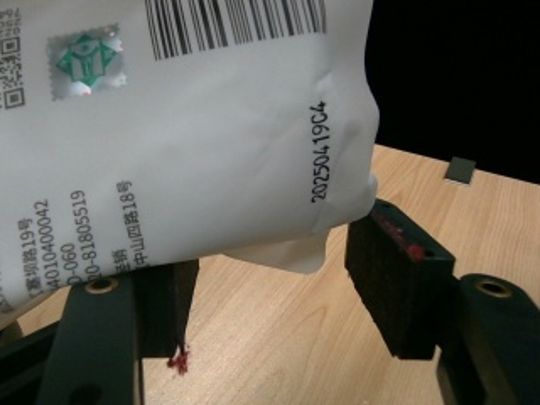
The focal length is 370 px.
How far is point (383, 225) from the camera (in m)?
0.079
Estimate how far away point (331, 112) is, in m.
0.061
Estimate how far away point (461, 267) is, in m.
0.240
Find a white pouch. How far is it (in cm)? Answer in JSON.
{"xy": [122, 135], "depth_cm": 5.8}
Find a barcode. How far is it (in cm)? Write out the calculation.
Position in the image: (194, 26)
Edges: (151, 30), (326, 30)
Size in the image = 326 − 151 = 175 px
Real size ≈ 2.9 cm
Distance = focal length × real size / size in the image = 370 × 2.9 / 175 = 6.1 cm
